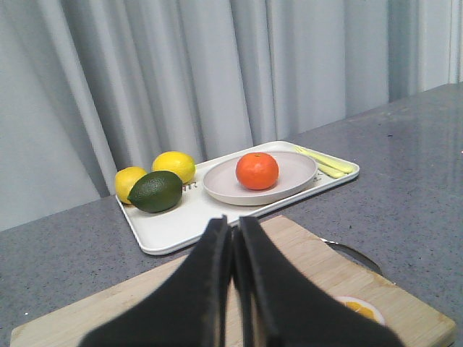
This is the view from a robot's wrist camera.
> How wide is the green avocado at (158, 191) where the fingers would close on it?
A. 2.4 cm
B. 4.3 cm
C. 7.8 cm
C.
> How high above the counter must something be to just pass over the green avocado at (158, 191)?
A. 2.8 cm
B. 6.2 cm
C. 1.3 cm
B.
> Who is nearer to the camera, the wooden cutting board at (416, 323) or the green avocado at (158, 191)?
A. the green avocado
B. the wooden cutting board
B.
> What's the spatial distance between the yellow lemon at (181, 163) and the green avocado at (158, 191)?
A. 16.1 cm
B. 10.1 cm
B.
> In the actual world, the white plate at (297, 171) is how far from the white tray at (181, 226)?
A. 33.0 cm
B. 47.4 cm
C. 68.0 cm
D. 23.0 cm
D.
